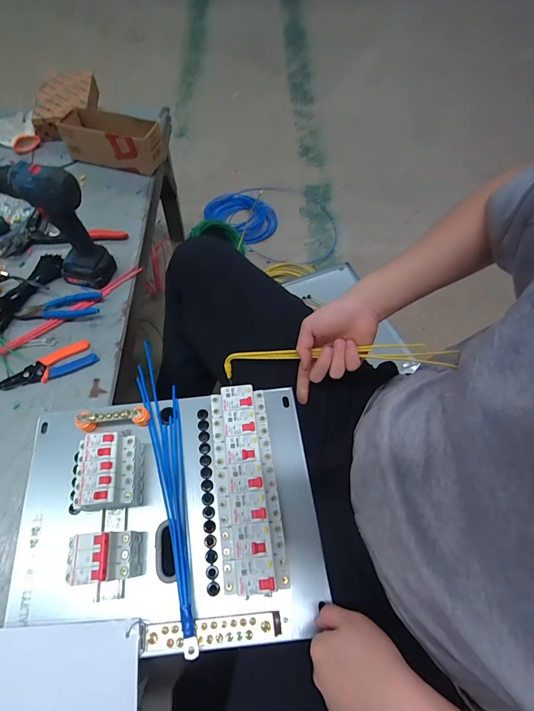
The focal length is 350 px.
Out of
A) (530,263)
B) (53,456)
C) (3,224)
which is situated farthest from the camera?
(3,224)

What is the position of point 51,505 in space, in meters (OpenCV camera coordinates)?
(-0.310, 0.216, 0.456)

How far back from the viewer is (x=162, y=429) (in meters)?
0.515

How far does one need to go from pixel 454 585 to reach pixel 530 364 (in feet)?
0.636

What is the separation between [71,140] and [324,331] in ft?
2.715

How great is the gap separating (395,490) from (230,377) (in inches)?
12.73

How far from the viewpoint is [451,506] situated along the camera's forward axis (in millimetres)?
338

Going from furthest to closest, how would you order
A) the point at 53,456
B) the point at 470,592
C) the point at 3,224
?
the point at 3,224, the point at 53,456, the point at 470,592

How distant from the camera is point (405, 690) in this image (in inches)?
11.29

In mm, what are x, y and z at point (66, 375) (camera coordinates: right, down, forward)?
(-348, 36, 565)

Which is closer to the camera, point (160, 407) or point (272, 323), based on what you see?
point (160, 407)

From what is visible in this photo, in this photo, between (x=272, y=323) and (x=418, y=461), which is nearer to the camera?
(x=418, y=461)

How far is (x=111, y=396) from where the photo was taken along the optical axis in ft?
1.822

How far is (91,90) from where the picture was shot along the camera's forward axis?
103.8 cm

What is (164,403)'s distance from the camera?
536 millimetres

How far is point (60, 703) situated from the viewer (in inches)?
14.35

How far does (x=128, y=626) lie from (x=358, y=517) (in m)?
0.308

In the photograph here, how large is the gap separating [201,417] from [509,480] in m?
0.382

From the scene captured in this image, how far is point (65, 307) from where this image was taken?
634 mm

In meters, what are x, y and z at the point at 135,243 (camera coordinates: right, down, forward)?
(-0.299, -0.249, 0.763)

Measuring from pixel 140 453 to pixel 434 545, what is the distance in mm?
376

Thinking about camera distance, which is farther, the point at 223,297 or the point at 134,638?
the point at 223,297

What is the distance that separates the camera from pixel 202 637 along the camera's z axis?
0.377 meters
